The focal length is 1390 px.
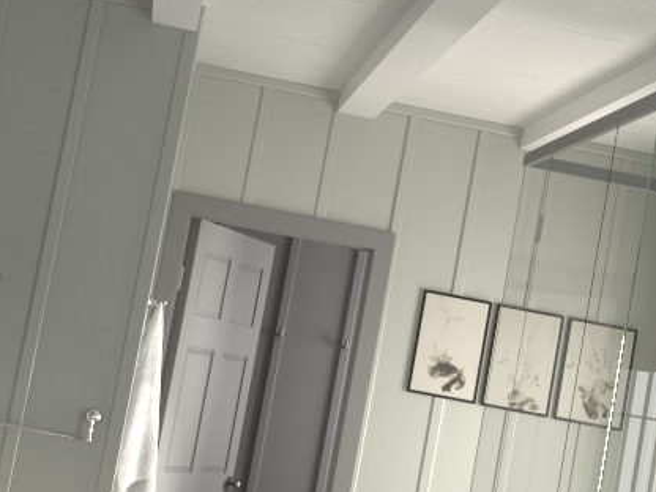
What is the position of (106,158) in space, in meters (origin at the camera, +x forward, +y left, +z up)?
(5.10, 0.82, 0.32)

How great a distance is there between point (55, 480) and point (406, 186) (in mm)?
2160

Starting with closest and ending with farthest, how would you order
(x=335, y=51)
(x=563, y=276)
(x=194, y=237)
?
(x=563, y=276), (x=335, y=51), (x=194, y=237)

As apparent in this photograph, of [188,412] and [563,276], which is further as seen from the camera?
[188,412]

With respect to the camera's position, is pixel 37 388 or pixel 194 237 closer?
pixel 37 388

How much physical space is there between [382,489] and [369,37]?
6.89 feet

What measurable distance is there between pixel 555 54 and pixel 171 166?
144 cm

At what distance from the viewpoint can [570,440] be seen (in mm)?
3643

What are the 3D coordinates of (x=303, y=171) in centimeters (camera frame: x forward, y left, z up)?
(623, 11, 33)

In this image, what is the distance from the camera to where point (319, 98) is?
6262 millimetres

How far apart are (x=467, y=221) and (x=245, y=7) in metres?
1.72

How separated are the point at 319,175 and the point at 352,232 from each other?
0.97ft

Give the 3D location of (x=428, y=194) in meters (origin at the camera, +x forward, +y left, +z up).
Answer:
(6.30, -0.45, 0.23)

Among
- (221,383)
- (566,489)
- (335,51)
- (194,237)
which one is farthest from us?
(221,383)

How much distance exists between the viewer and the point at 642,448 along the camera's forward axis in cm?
338

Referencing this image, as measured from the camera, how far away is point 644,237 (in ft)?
11.2

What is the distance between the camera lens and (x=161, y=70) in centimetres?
515

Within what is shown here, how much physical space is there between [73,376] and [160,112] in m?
1.02

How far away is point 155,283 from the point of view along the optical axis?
6.10 m

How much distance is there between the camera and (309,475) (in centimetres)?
745

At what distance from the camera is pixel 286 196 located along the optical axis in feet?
20.4

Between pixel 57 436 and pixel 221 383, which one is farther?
pixel 221 383

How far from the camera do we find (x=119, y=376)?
199 inches
